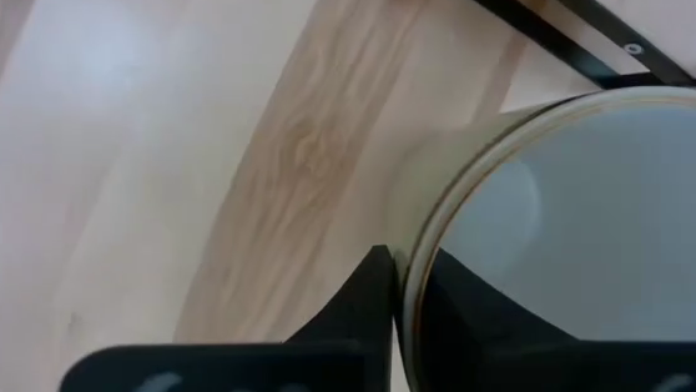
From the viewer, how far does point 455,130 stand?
0.20 m

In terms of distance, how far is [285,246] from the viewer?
0.19 meters

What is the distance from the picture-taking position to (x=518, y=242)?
0.13 meters

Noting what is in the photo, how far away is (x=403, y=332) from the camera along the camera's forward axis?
0.08m

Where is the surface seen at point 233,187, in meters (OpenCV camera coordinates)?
(-0.049, -0.004, 0.177)

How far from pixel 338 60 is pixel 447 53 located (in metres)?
0.05

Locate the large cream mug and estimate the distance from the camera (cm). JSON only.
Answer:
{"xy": [588, 237], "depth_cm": 12.1}

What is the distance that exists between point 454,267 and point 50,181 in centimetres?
15.8

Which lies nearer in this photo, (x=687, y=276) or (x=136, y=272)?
(x=687, y=276)

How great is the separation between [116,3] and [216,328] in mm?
140

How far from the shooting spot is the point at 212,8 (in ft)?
0.54

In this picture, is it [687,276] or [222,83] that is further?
[222,83]

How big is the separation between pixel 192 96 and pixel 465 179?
0.425 ft

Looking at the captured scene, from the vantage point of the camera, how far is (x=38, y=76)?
0.502ft

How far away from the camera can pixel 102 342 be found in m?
0.17

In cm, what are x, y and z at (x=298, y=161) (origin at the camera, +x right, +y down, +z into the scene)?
(-2.2, -1.5, 18.2)

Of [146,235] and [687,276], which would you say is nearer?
[687,276]

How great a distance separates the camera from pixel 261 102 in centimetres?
17.4
